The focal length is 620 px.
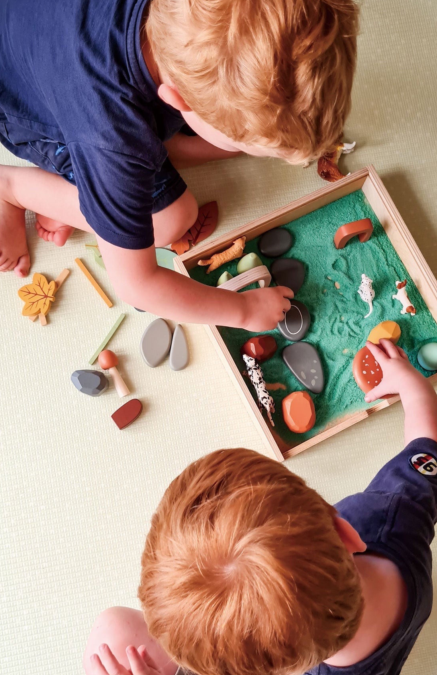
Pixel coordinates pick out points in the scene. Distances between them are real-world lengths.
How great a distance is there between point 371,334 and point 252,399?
188mm

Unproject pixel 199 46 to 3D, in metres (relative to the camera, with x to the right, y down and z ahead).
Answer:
(-0.01, -0.22, 0.50)

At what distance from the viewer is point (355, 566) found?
48cm

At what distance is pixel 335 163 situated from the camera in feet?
3.15

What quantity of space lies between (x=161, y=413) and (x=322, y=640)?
512 millimetres

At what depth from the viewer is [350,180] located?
0.88 meters

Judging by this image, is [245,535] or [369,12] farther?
[369,12]

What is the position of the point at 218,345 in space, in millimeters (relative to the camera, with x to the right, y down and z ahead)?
(0, 12, 832)

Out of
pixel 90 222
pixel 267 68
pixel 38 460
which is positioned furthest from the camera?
pixel 38 460

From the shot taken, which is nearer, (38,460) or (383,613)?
(383,613)

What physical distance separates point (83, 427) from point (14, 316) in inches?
7.7

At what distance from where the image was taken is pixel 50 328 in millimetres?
913

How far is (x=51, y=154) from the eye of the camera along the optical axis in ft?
2.60

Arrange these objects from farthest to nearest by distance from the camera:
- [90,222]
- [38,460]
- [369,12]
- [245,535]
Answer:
1. [369,12]
2. [38,460]
3. [90,222]
4. [245,535]

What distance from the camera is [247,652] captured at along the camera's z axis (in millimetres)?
389

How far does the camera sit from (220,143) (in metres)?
0.60

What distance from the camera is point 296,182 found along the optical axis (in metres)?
0.96

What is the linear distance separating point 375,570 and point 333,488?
32 centimetres

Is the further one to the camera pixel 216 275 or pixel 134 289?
pixel 216 275

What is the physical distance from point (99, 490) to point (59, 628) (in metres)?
0.19

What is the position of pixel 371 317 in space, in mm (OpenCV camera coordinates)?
(214, -27, 879)

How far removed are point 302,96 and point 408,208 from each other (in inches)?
20.4

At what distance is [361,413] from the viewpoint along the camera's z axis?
2.68 feet
